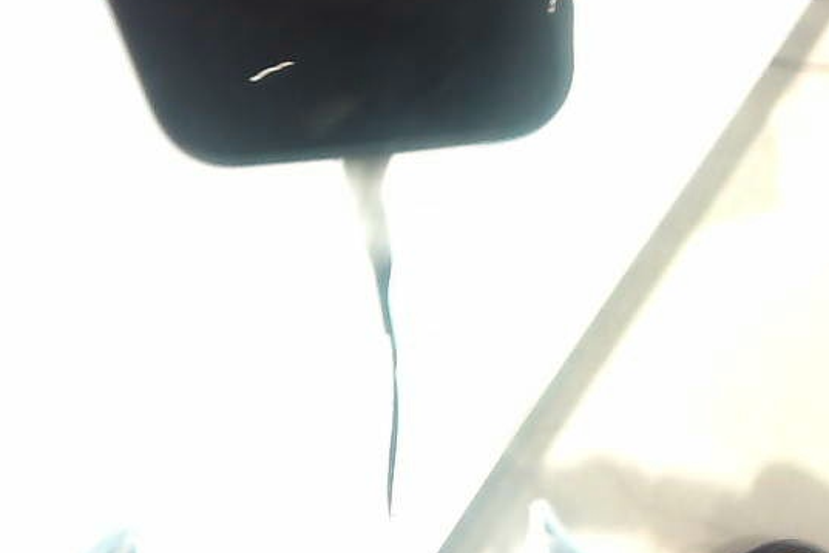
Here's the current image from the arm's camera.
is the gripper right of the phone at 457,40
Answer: No.
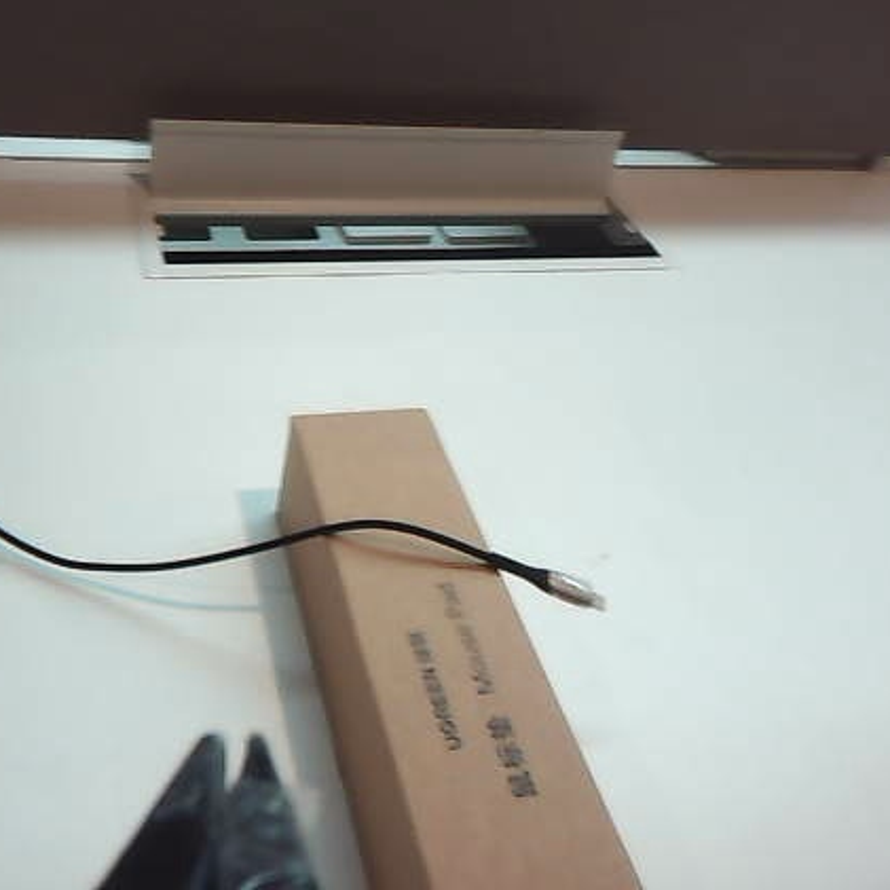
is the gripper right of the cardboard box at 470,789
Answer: No.
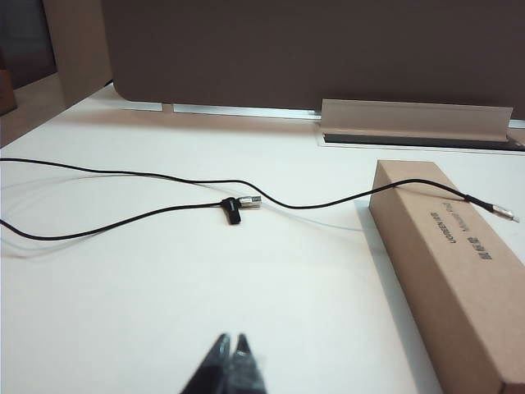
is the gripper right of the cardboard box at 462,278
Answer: No.
